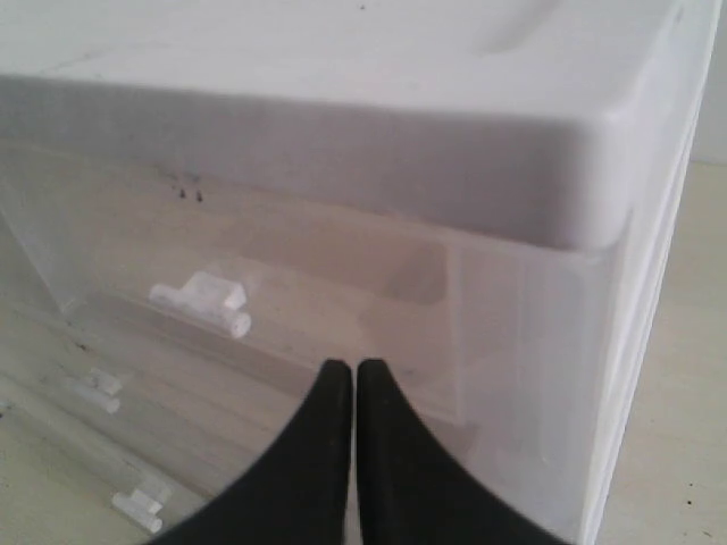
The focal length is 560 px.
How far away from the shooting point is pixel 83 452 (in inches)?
13.01

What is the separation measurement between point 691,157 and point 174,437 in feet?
1.54

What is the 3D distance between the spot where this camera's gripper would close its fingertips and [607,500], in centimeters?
19.9

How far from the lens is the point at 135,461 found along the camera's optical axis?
31.9cm

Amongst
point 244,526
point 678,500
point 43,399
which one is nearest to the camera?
point 244,526

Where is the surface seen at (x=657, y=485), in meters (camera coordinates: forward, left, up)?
(0.263, -0.137, -0.108)

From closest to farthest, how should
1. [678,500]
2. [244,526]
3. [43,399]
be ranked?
[244,526], [678,500], [43,399]

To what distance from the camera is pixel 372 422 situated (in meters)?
0.09

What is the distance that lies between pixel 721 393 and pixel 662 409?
33mm

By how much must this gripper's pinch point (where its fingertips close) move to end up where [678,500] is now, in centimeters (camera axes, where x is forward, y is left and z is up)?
(13.5, -14.4, -8.0)

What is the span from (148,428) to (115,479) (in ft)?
0.11

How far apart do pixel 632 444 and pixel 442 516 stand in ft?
0.85

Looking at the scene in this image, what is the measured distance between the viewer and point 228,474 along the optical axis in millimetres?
306

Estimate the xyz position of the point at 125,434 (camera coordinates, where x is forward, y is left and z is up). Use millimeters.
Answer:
(338, 142, -109)

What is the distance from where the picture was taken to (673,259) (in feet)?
1.28

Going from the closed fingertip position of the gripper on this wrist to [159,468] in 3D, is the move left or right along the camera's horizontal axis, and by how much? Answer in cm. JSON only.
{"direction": "left", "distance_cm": 11.3}

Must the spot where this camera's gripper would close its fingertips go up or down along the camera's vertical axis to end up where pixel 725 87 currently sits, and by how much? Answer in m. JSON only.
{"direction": "up", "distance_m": 0.160}

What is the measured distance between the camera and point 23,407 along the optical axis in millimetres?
367

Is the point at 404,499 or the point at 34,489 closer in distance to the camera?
the point at 404,499

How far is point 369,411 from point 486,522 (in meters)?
0.03

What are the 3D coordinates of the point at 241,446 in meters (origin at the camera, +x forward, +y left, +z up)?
(0.320, 0.068, -0.110)

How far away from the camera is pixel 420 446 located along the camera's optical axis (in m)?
0.08

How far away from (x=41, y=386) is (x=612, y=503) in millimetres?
354

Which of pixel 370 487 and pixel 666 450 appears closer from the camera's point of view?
pixel 370 487

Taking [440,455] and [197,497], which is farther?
[197,497]

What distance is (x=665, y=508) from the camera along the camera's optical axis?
0.25m

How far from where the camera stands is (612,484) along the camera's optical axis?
0.27m
